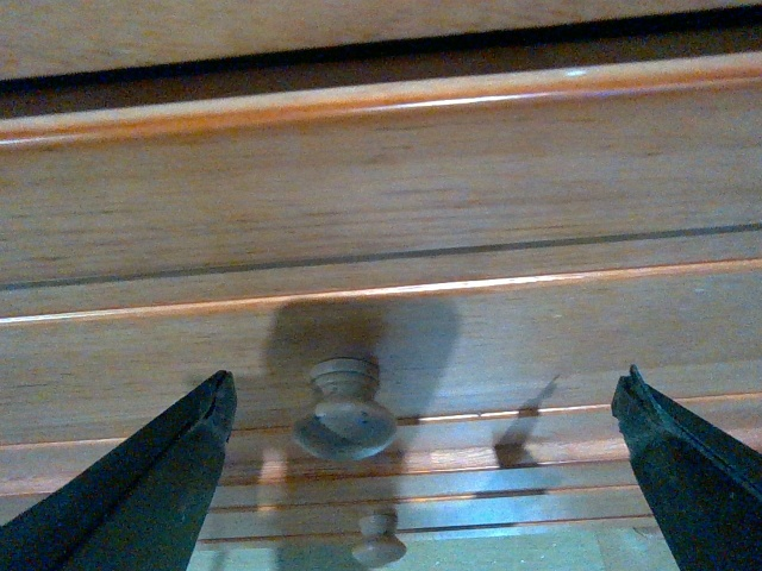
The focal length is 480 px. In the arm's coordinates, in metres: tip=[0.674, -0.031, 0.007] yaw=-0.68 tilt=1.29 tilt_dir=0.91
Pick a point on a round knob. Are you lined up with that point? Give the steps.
Round knob: at (347, 412)
Where the gripper would land, going straight down: (422, 392)
Error right in the image ≈ -0.016 m
Error up in the image ≈ -0.004 m
Image right, in the arm's axes = (cos(yaw), sin(yaw)) = (cos(-0.68), sin(-0.68)) = (0.778, -0.629)
Image up, in the arm's axes = (-sin(yaw), cos(yaw)) = (0.629, 0.778)
Move = error right * image right + error up * image up = -0.016 * (0.778, -0.629) + (-0.004) * (0.629, 0.778) = (-0.015, 0.007) m
Target = tip + move = (0.674, -0.031) + (-0.015, 0.007) = (0.659, -0.024) m
Distance to move = sqrt((-0.015)^2 + 0.007^2) = 0.017 m
Lined up (within 0.02 m)? 0.017 < 0.02, so yes
